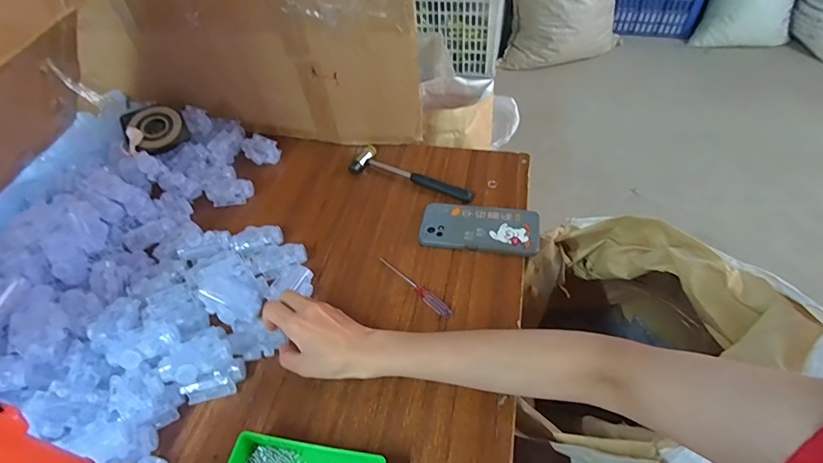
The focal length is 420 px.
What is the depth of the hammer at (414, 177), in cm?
67.4
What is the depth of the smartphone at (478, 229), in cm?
60.0
